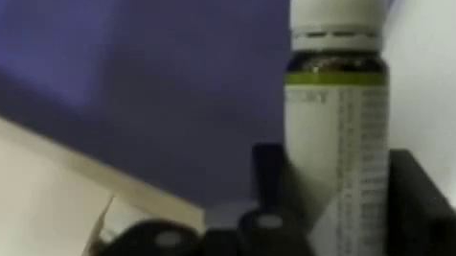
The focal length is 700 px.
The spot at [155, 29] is 0.0 cm above the table.
